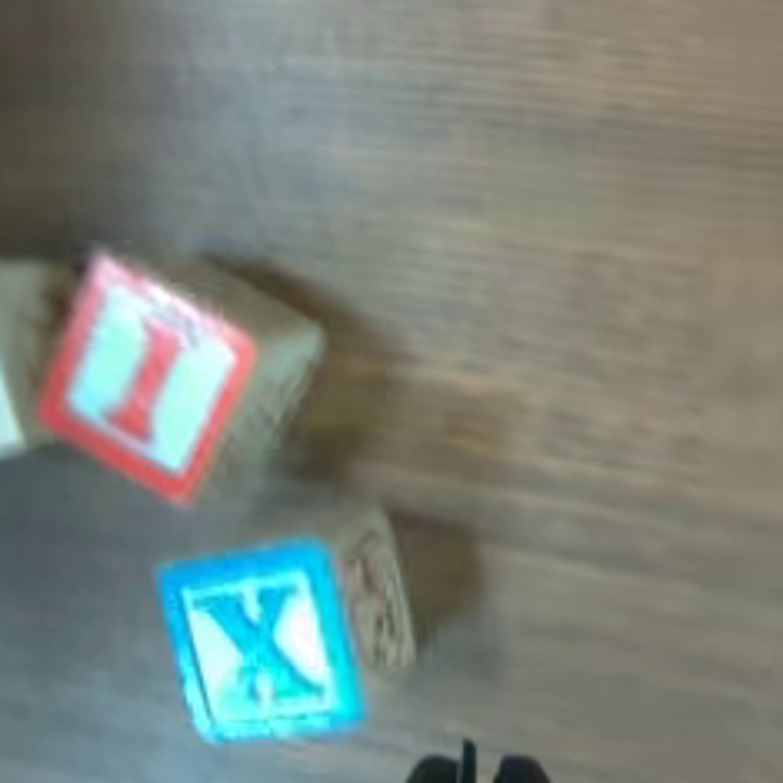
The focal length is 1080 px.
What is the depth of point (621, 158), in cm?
17.7
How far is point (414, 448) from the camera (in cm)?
19.0
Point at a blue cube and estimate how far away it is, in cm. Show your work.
Position in the image: (258, 618)
Edge pixels: (241, 550), (279, 736)
Span in pixels = √((279 - 241)² + (736 - 550)²) = 190 px
True span ≈ 3.0 cm
Distance from the camera = focal length × true span / span in pixels = 1080 × 3.0 / 190 = 17.1 cm
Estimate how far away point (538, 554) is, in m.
0.188
